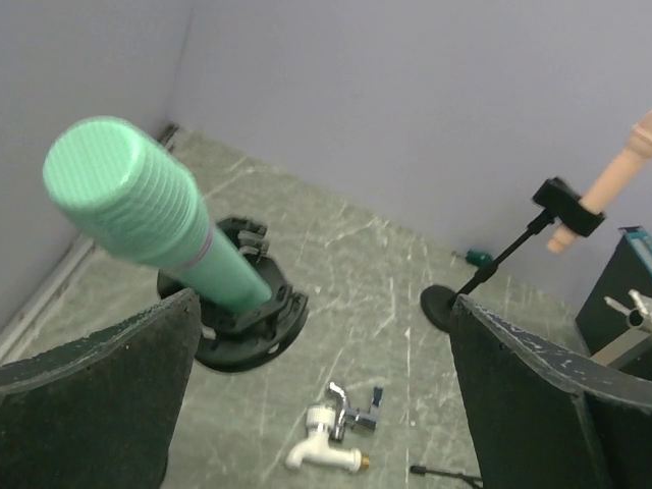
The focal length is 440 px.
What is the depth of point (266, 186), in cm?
86.4
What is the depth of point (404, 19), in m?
0.71
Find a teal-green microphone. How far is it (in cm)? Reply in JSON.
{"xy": [120, 187], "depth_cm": 14.1}
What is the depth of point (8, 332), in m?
0.52
